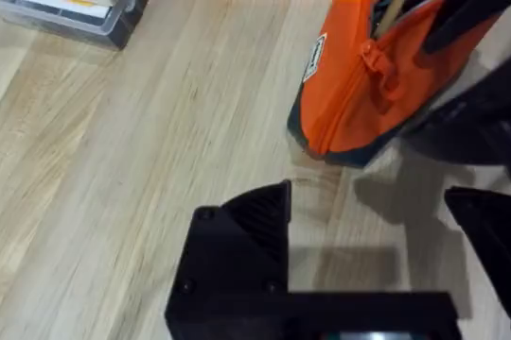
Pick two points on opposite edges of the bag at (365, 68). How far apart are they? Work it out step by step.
Actual size ≈ 8.8 cm
Edges: (314, 48), (431, 96)
Apparent size = sqrt((431 - 314)^2 + (96 - 48)^2) = 126 px
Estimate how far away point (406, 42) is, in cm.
21.4
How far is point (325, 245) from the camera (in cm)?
27.6
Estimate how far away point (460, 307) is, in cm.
26.1
